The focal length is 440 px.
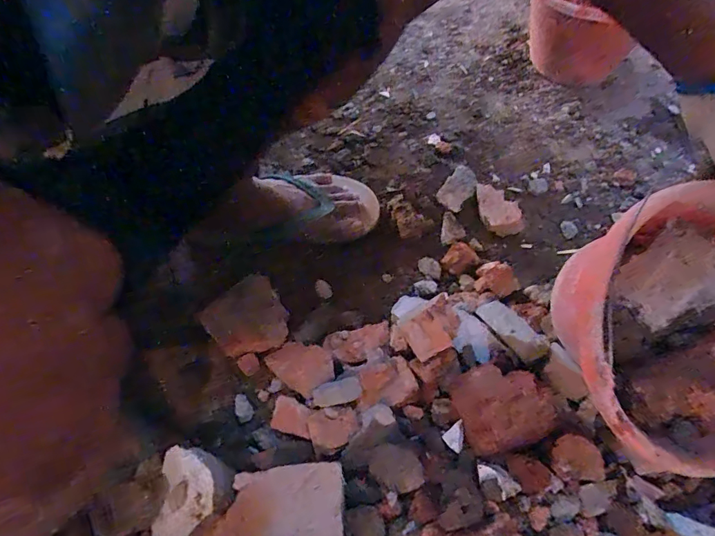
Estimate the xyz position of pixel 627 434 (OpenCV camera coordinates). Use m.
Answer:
(0.223, 0.138, 0.342)

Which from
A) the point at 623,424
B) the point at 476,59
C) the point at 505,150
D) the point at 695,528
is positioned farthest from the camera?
the point at 476,59

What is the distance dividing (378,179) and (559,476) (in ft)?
1.507

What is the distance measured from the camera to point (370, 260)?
2.033 ft

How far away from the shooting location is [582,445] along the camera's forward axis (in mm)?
412

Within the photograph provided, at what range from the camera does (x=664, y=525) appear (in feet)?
1.238

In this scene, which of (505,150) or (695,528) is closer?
(695,528)

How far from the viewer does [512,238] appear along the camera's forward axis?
2.067 ft

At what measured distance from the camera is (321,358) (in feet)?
1.647

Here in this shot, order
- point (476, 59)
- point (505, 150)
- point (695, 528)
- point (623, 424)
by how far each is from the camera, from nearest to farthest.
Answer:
point (623, 424), point (695, 528), point (505, 150), point (476, 59)

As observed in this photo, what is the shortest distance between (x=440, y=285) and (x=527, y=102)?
38.7 centimetres

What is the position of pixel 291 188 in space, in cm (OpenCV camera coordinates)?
(-8.8, -10.7, 60.4)

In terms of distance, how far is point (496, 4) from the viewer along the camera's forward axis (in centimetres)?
86.9

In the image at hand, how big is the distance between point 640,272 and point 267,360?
1.354 ft

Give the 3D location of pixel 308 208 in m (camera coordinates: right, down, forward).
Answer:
(-0.065, -0.080, 0.604)

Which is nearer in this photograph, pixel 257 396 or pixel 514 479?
pixel 514 479

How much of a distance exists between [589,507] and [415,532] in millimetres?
172

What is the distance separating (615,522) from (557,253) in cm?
34.6

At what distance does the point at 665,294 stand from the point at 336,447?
1.151 ft

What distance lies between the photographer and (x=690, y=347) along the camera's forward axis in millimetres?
360

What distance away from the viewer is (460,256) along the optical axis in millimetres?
607

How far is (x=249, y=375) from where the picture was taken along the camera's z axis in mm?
525

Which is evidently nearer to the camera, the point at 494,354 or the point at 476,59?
the point at 494,354
